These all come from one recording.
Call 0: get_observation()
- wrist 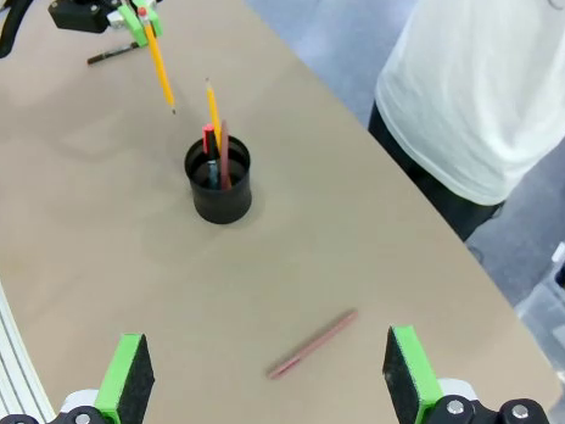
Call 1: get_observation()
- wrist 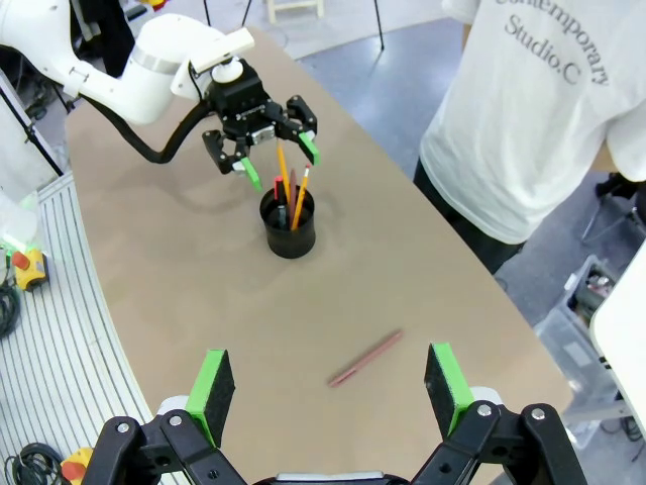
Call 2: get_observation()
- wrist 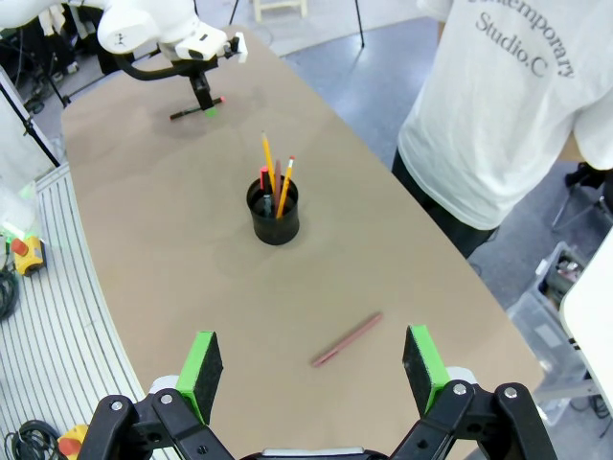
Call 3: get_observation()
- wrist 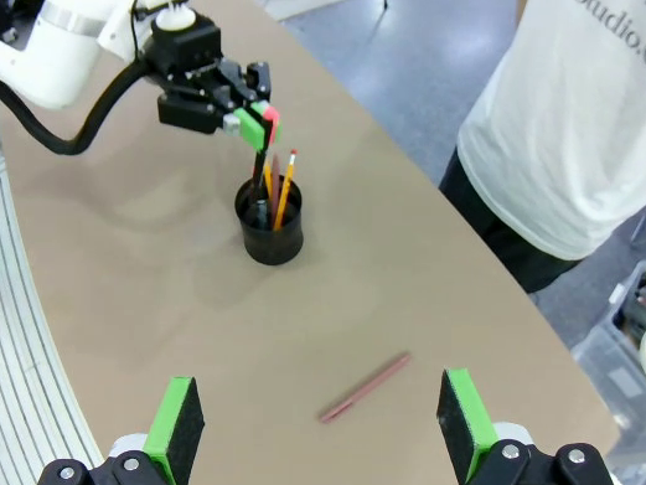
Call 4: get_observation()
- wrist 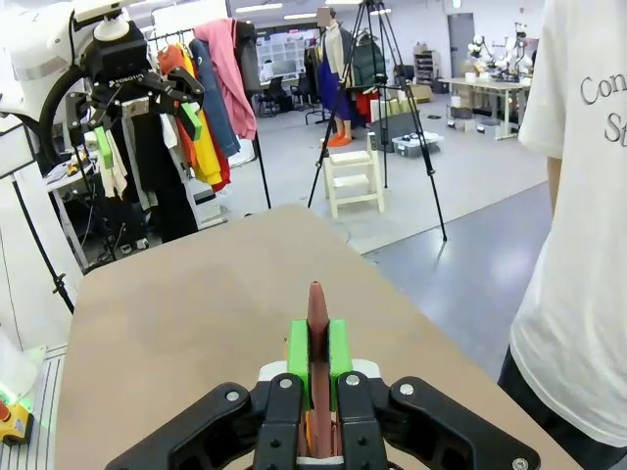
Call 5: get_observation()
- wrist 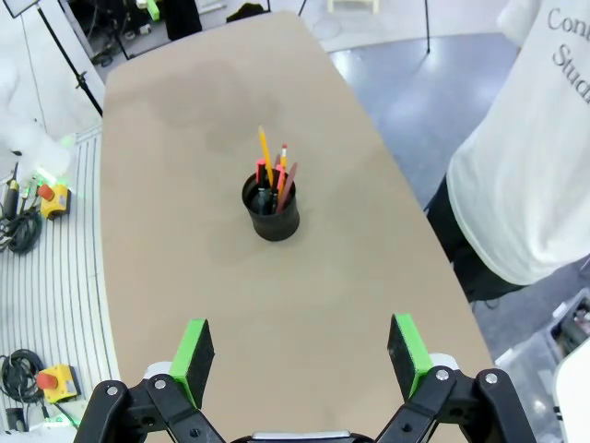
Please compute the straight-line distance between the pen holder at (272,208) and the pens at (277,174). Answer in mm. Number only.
58

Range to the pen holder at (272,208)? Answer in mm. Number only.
537

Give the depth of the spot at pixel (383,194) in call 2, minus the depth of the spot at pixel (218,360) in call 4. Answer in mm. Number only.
157

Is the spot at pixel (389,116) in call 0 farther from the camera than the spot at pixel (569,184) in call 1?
yes

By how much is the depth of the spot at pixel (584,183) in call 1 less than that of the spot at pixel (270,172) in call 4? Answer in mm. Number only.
1953

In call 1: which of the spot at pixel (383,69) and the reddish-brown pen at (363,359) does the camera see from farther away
spot at pixel (383,69)

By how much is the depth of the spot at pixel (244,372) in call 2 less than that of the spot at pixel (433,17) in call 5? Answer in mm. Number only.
1795

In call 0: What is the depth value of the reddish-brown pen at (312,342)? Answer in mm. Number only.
535

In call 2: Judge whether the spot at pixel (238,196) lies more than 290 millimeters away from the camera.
yes

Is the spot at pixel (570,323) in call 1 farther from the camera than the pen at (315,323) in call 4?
yes

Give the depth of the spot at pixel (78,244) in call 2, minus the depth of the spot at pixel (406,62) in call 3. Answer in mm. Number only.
-1396

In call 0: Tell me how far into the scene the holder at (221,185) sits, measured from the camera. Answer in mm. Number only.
584

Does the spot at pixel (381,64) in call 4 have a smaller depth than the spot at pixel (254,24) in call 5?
no

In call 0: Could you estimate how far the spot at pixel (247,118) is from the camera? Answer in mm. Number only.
683

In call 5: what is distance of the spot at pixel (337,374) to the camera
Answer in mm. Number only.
473

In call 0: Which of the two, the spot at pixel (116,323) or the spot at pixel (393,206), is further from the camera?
spot at pixel (393,206)

